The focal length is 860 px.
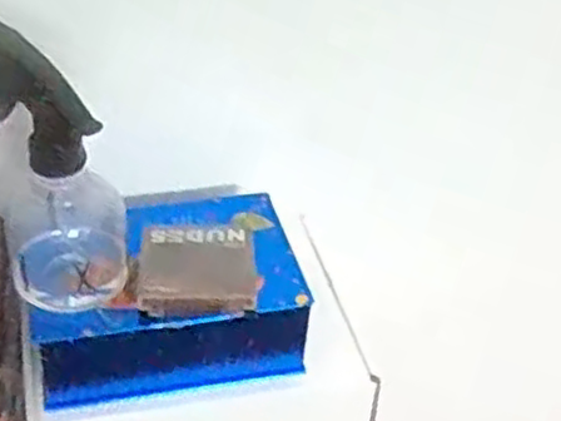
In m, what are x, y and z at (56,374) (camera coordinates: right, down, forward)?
(-0.140, 0.102, 0.522)

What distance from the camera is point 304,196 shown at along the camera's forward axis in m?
1.104

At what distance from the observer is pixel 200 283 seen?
0.516 m

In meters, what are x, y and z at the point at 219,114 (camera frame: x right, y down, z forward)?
(-0.072, -0.113, 1.021)

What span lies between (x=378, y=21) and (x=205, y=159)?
279 mm

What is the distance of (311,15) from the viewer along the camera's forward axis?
1047 mm

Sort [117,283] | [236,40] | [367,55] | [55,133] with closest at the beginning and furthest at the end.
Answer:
[55,133]
[117,283]
[236,40]
[367,55]

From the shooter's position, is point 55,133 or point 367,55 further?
point 367,55

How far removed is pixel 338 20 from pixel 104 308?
2.138ft

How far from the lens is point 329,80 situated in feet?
3.562

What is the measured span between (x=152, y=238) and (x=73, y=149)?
0.100m

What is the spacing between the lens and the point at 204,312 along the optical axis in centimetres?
51.1

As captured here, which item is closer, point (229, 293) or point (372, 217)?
point (229, 293)

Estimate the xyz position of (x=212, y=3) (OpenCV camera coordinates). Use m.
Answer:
(-0.076, -0.228, 0.962)

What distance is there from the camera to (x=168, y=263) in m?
0.524

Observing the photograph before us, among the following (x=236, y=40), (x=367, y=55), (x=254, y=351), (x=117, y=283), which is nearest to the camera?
(x=117, y=283)

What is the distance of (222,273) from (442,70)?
697 millimetres

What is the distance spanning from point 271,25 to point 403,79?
0.200m

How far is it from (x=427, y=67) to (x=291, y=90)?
190mm

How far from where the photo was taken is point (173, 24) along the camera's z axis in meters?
0.943

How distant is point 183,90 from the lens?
38.64 inches

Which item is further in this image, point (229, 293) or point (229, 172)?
point (229, 172)

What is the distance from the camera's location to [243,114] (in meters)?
1.025
